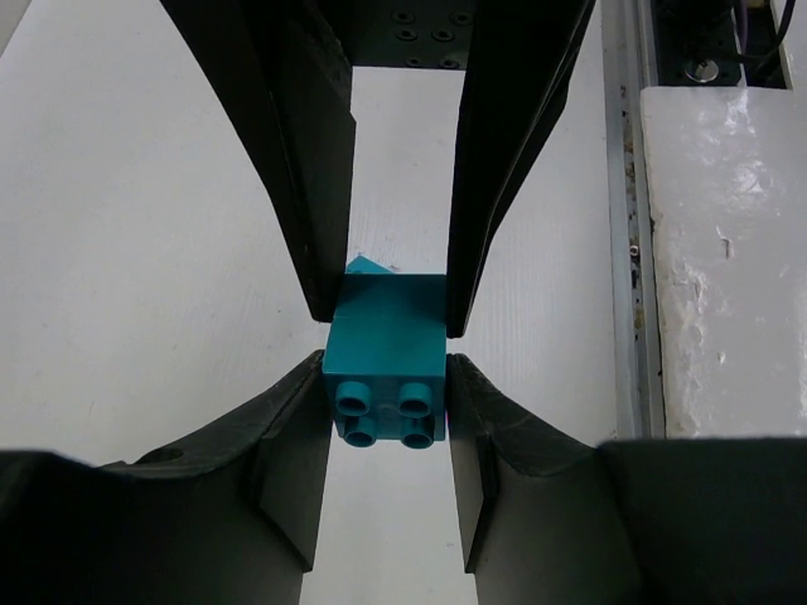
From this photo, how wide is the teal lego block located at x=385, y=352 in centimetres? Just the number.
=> 3
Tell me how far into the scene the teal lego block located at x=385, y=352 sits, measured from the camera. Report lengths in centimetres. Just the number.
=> 13
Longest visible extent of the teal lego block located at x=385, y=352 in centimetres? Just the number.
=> 5
